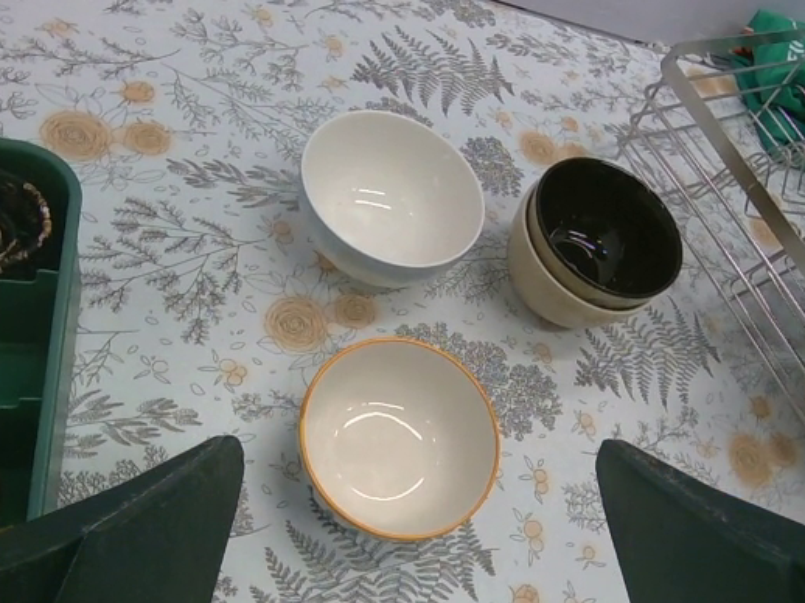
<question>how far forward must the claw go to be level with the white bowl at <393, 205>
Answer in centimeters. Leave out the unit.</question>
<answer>27.8</answer>
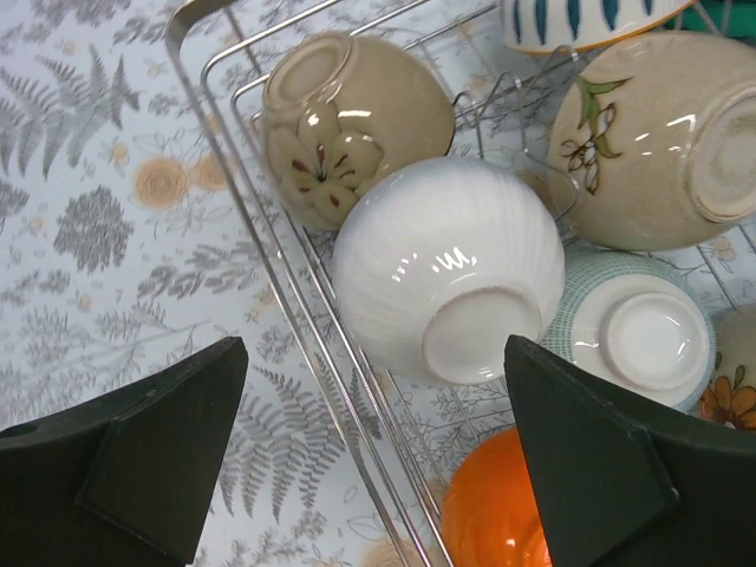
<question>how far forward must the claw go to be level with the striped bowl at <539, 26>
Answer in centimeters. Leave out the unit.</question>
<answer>18.5</answer>
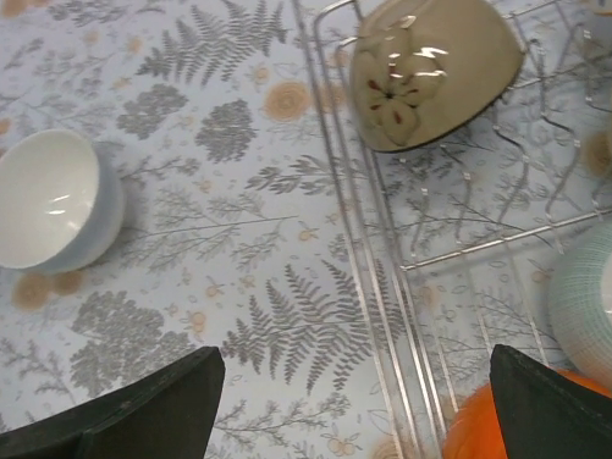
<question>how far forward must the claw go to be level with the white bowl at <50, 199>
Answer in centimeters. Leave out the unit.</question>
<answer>25.3</answer>
